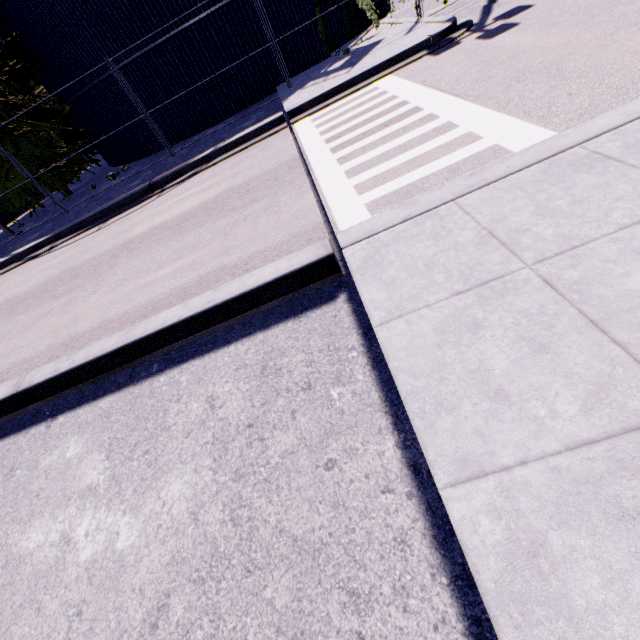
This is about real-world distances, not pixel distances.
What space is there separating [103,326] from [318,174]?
14.7 feet

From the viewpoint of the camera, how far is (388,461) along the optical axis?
7.64ft

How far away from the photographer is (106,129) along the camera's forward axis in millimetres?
14453

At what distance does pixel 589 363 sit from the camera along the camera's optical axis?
1819 mm

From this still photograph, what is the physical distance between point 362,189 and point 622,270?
11.4 ft

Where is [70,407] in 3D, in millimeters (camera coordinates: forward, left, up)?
(4344, 3387, -1188)

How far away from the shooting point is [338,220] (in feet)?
14.8

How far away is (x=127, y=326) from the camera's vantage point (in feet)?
15.8

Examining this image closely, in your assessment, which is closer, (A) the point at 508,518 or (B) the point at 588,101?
(A) the point at 508,518

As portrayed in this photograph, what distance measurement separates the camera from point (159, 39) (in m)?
11.4

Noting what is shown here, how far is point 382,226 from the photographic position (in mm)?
3469

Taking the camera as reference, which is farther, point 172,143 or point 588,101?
point 172,143

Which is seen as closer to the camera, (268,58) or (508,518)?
(508,518)

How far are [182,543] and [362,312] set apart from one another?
2.55m

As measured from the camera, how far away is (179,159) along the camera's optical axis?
11.5m

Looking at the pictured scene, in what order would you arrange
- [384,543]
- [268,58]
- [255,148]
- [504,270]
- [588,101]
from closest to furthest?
[384,543] < [504,270] < [588,101] < [255,148] < [268,58]

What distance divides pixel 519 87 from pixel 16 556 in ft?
28.6

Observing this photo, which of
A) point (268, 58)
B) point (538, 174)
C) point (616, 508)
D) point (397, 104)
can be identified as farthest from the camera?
point (268, 58)

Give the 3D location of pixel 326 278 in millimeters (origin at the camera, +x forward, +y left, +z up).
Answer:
(3740, -76, 485)

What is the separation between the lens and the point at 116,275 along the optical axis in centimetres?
644

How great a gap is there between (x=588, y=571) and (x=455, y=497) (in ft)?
1.76

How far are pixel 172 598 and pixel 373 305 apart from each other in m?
2.61

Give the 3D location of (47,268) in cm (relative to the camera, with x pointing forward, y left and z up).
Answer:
(887, 755, 143)
